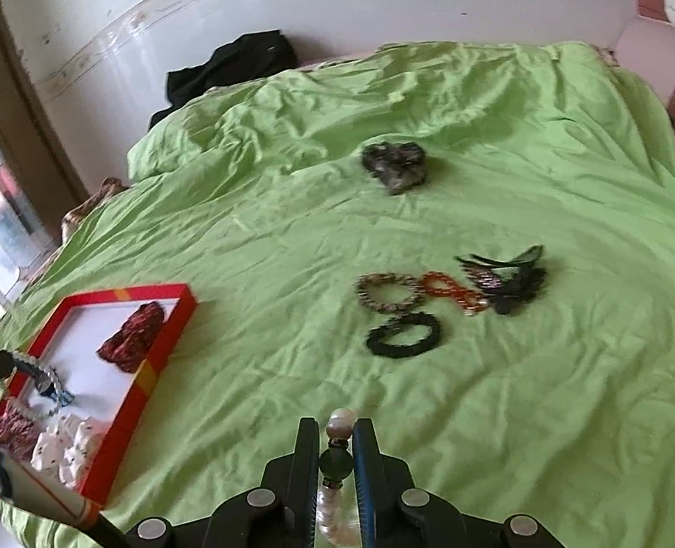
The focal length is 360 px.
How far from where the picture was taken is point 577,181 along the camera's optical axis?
39.5cm

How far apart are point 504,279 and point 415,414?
0.500 ft

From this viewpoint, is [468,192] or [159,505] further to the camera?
[468,192]

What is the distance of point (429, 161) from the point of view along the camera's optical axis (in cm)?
51.3

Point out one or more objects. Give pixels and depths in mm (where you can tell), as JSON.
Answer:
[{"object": "dark scrunchie", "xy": [395, 164], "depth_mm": 474}, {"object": "brown bead bracelet", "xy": [389, 292]}, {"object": "pearl bracelet", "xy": [334, 510]}, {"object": "black hair clip", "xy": [507, 277], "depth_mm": 301}, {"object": "green bedspread", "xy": [596, 400], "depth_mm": 199}]

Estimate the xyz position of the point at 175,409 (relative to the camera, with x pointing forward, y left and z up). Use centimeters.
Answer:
(27.9, 14.8, -11.9)

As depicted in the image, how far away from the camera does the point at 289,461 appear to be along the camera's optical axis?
84 mm

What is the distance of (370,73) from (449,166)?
221 mm

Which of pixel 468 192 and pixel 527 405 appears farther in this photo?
pixel 468 192

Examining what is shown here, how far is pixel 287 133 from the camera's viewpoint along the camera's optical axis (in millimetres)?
606

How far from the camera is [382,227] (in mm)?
424

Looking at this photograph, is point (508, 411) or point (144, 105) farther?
point (144, 105)

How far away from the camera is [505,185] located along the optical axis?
449mm

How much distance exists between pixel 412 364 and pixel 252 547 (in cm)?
23.3

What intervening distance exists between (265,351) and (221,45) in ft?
2.96

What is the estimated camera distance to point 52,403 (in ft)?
0.99

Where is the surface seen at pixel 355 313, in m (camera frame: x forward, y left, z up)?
(0.325, -0.016, -0.036)

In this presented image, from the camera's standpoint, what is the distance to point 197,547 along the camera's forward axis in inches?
2.01
